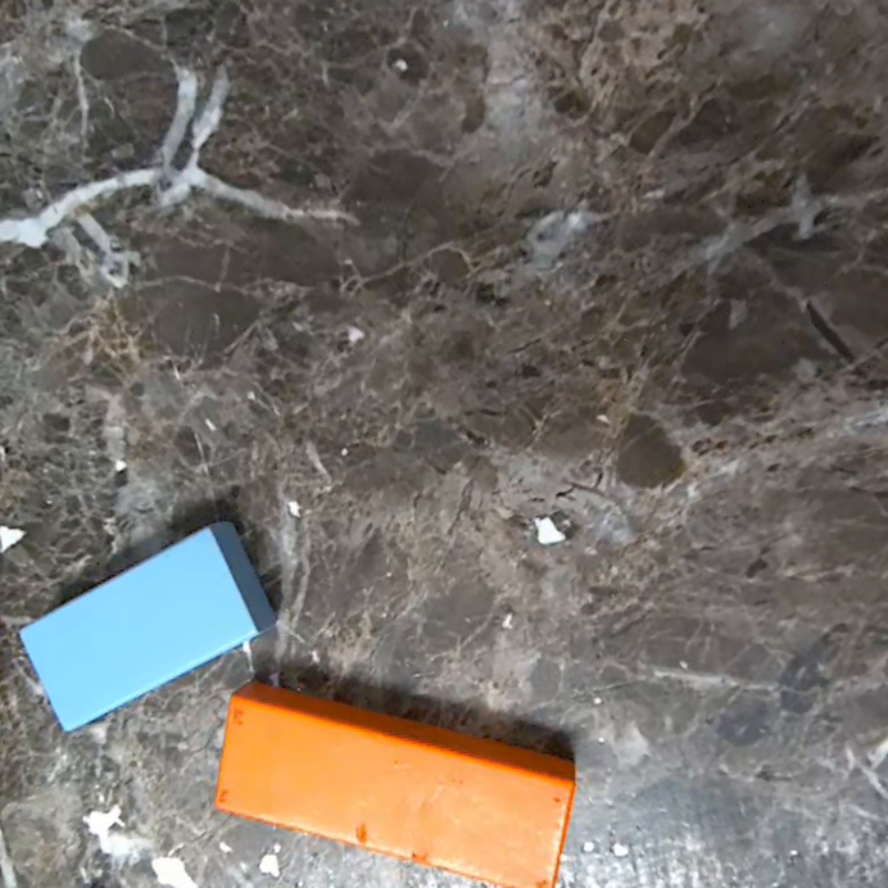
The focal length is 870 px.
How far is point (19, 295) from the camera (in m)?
0.23
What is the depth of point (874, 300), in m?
0.20
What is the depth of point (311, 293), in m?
0.22
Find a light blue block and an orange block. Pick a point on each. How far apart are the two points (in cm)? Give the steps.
Light blue block: pixel (146, 625), depth ≈ 21.7 cm
Orange block: pixel (393, 787), depth ≈ 21.3 cm
Offset in the image plane ≈ 7.2 cm
Depth offset = 21.7 - 21.3 = 0.4 cm
Straight-line distance = √(offset in the image plane² + depth offset²) = √(7.2² + 0.4²) = 7.2 cm
